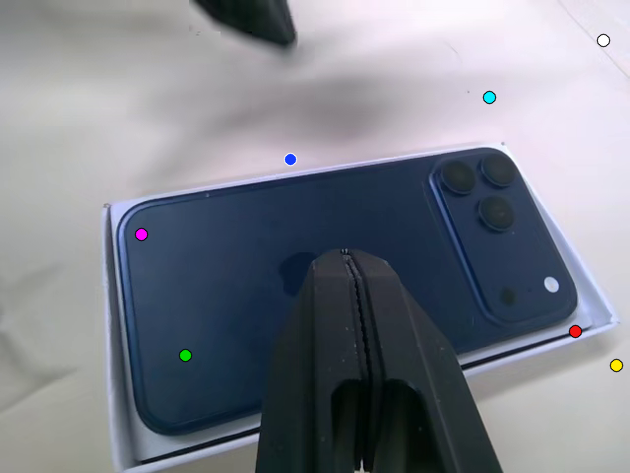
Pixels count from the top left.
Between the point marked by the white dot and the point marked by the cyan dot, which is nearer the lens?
the point marked by the cyan dot

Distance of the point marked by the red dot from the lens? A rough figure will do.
148mm, roughly.

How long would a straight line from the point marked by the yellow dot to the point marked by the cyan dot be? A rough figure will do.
The distance is about 148mm.

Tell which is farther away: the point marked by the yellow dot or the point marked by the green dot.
Probably the point marked by the yellow dot.

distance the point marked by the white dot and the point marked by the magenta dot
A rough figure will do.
~319mm

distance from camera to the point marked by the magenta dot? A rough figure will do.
It's about 131mm away.

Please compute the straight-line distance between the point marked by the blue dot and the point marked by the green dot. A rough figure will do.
They're about 103mm apart.

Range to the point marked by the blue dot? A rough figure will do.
Its depth is about 182mm.

